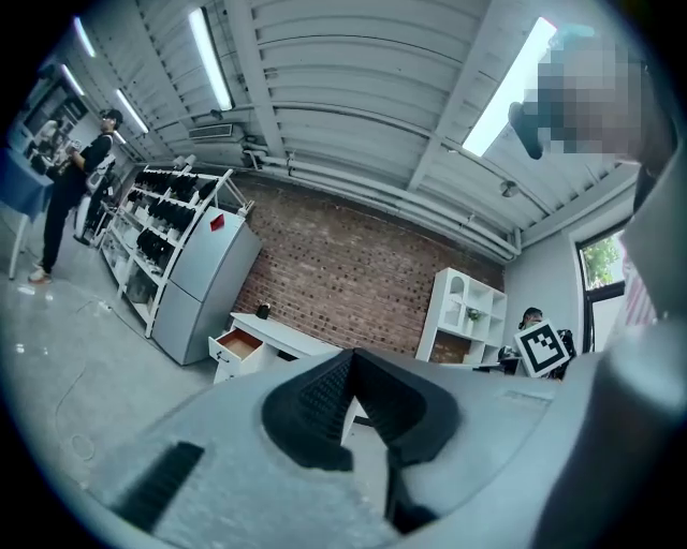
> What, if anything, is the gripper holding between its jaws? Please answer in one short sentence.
The gripper is not holding anything.
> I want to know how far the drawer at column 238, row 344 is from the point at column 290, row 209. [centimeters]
173 cm.
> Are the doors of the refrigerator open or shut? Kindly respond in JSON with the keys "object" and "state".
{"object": "refrigerator doors", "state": "shut"}
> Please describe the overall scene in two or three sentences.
The photo shows a fisheye view of an indoor workspace with a brick wall, a pale ribbed ceiling and long bright lights. A silver-grey refrigerator stands beside a white rack of dark items, and a white desk and a white shelving unit are placed near the brick wall. Several people are present, including one standing at the left and one close to the camera at the upper right, whose face is pixelated.
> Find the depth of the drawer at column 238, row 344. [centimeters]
110 cm.
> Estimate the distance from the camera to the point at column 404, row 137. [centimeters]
140 cm.
